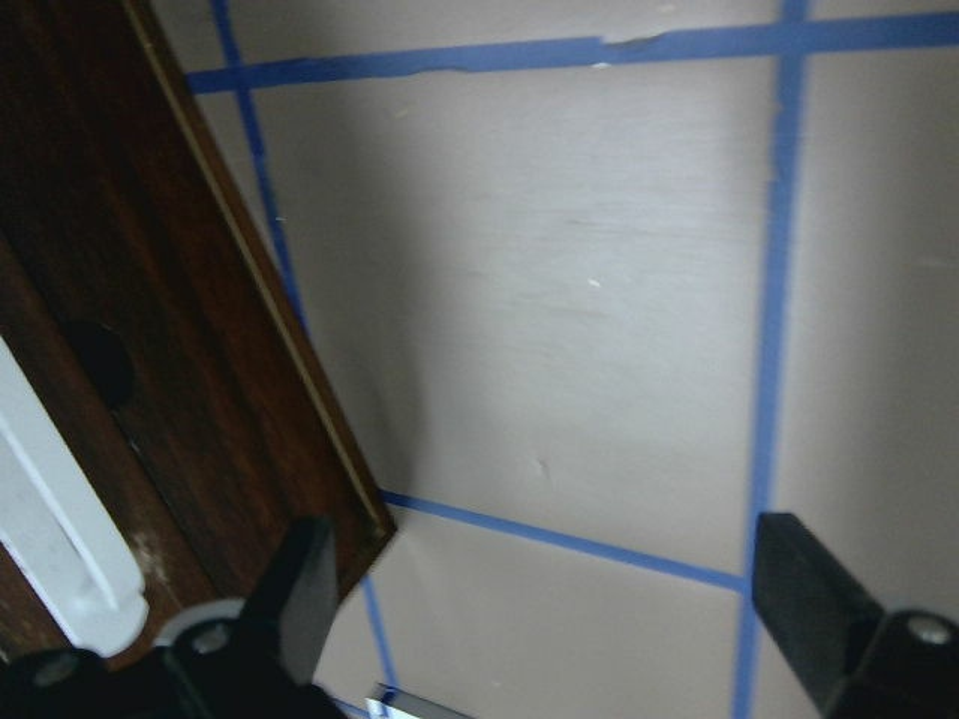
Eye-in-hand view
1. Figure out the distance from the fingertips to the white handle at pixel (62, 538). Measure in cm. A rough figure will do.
Around 19cm.
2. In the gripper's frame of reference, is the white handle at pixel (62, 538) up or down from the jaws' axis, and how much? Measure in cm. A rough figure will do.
Down 4cm.
